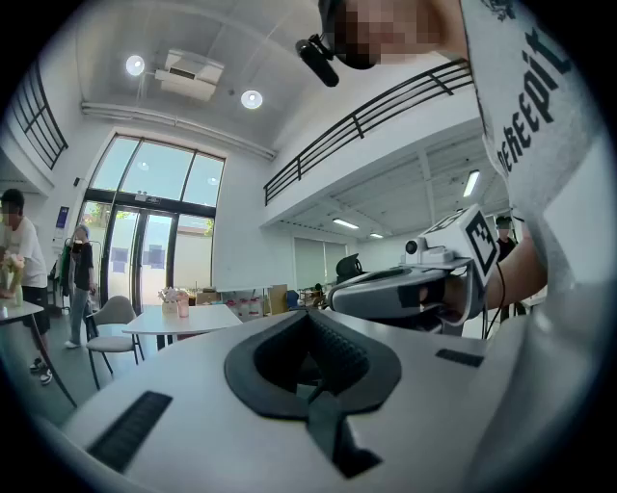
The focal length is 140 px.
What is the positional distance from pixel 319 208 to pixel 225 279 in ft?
9.43

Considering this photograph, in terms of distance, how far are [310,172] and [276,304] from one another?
3236mm

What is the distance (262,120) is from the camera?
3460mm

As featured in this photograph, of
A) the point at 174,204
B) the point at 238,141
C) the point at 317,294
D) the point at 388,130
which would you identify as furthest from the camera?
the point at 317,294

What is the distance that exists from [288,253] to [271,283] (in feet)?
3.55

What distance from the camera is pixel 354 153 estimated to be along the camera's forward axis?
189.6 cm

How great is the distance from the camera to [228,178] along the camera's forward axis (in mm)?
3515

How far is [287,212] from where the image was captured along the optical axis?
3.21 m

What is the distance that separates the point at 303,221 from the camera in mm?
4590

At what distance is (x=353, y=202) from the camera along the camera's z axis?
11.000 ft

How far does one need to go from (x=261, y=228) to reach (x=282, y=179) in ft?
4.82

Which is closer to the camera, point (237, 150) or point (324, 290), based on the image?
point (237, 150)

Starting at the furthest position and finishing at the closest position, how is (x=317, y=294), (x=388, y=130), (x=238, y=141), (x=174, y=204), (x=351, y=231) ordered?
(x=351, y=231)
(x=317, y=294)
(x=238, y=141)
(x=174, y=204)
(x=388, y=130)

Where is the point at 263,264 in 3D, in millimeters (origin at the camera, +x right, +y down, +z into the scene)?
(-1145, 569, 3823)

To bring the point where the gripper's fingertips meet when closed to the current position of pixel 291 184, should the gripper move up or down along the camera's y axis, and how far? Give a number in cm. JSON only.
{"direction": "up", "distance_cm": 145.4}

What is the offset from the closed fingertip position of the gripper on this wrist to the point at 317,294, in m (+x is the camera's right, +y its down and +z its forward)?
(0.388, 1.684, 4.672)

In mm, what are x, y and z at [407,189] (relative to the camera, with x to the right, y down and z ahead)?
(2195, -1178, 2673)

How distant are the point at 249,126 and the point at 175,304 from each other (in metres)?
4.97

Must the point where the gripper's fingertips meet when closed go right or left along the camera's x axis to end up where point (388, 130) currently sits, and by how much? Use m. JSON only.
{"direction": "right", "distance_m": 1.086}

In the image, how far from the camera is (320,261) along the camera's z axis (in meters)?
5.57

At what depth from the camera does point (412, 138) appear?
1260 mm

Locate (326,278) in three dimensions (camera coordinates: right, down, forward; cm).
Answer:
(80.8, 141.5, 565.5)

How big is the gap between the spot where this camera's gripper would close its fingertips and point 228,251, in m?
3.67

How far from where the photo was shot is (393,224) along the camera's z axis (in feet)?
16.38

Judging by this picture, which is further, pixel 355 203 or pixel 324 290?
pixel 324 290

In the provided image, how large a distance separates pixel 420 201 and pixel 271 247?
14.109ft
